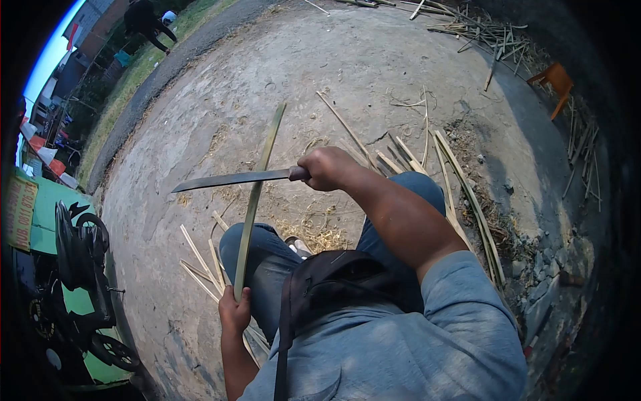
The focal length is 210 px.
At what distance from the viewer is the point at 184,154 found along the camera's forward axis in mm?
1047

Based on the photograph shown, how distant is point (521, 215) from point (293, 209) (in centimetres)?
110.5

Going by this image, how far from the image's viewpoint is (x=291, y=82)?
1.04m

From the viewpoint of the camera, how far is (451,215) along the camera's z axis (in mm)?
701

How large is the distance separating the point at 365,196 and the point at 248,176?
0.768ft

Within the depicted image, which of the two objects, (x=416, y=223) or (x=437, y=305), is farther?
(x=416, y=223)

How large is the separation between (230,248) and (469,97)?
4.133 ft

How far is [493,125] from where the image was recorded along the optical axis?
73.3cm

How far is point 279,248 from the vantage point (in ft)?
1.57

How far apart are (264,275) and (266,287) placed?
29 mm

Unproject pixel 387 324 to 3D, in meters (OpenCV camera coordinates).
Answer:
(0.096, 0.174, 0.252)

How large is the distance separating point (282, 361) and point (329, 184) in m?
0.31

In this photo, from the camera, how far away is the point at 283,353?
22.3 centimetres

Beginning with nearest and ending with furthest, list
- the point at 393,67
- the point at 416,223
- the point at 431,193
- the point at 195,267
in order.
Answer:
the point at 416,223
the point at 431,193
the point at 195,267
the point at 393,67

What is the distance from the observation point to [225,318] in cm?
35.9

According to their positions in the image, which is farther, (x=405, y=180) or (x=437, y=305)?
(x=405, y=180)

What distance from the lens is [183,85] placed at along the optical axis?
133.9 cm

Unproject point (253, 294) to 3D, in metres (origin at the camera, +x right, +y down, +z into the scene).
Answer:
(-0.154, 0.204, 0.414)

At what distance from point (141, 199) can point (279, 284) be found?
1.33 metres

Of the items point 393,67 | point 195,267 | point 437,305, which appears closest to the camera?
point 437,305

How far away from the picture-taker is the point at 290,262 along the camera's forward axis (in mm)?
466

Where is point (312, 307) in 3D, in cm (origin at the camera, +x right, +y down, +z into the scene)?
(-1.4, 15.7, 28.5)

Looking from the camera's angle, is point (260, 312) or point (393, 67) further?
point (393, 67)
